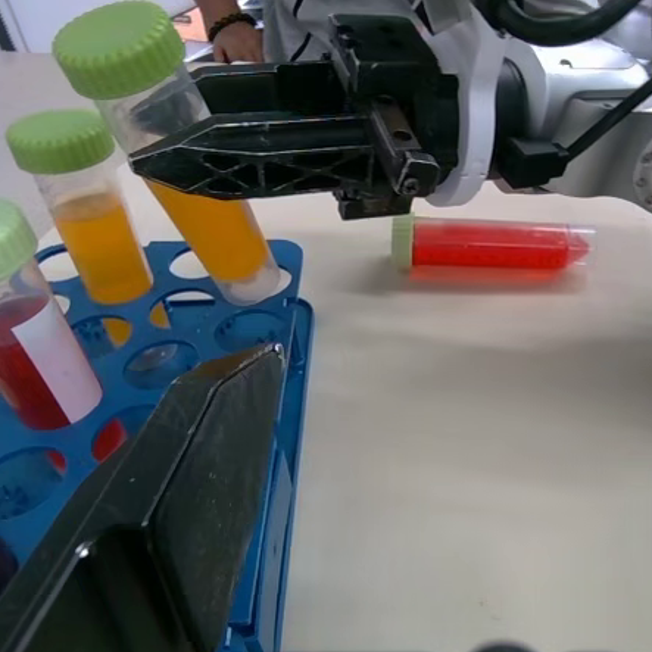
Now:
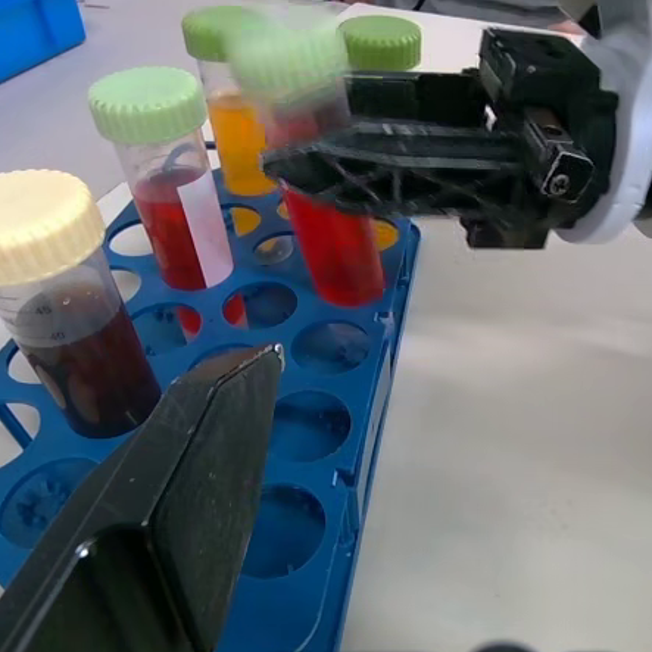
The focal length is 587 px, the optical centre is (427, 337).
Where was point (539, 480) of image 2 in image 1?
[463, 570]
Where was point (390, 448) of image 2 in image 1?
[303, 561]
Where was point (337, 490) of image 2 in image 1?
[235, 651]
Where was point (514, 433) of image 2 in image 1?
[432, 521]
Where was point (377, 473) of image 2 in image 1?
[290, 594]
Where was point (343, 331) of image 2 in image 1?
hidden
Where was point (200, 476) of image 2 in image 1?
on the gripper
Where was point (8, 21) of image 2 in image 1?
out of view
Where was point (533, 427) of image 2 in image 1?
[451, 510]
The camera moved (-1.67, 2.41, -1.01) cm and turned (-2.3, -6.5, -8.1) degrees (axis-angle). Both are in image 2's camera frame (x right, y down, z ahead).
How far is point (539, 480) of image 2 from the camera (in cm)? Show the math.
Same point in image 1: (463, 570)
Lens distortion: small
With the camera's turn undone = (463, 570) rotated by (2.3, 6.5, 8.1) degrees = (498, 553)
Parallax in y = 553 - 480 = 73 px
Pixels from centre = 553 - 337 = 216 px
Depth = (focal length × move down - pixels from centre × move ahead) / parallax = (587 × 2.41 - 216 × (-1.01)) / 73 = (1414.67 - (-218.16)) / 73 = 1632.83 / 73 = 22.4 cm
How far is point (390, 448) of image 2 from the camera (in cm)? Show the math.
Same point in image 1: (303, 561)
Lens distortion: small
With the camera's turn undone = (303, 561) rotated by (2.3, 6.5, 8.1) degrees = (345, 516)
Parallax in y = 516 - 448 = 68 px
Pixels from centre = 516 - 337 = 179 px
Depth = (focal length × move down - pixels from centre × move ahead) / parallax = (587 × 2.41 - 179 × (-1.01)) / 68 = (1414.67 - (-180.79)) / 68 = 1595.46 / 68 = 23.5 cm
